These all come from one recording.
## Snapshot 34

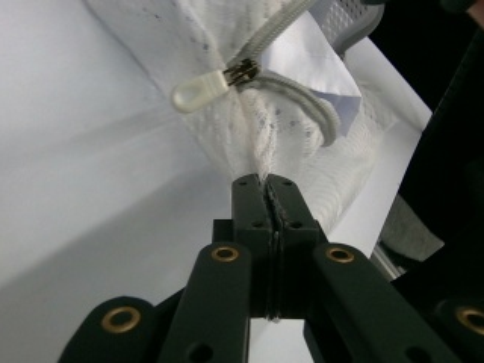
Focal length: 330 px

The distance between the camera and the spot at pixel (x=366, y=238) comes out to 22.3 centimetres.
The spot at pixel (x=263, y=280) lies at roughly 7.9 centimetres from the camera.
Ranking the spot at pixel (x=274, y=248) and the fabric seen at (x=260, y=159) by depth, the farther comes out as the fabric seen at (x=260, y=159).
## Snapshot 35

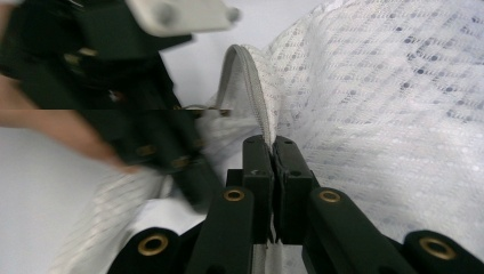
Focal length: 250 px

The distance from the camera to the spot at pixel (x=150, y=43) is 9.8 centimetres.
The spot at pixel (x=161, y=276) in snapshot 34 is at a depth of 13.0 centimetres.
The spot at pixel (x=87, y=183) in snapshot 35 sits 19.1 centimetres from the camera.
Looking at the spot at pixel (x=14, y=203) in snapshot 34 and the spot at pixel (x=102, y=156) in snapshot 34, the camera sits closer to the spot at pixel (x=14, y=203) in snapshot 34.
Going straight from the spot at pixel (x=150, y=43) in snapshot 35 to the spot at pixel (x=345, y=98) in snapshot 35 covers 12.0 centimetres.
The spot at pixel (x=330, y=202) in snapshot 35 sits 6.6 centimetres from the camera.
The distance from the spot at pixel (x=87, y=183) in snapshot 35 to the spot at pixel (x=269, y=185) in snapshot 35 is 17.3 centimetres.
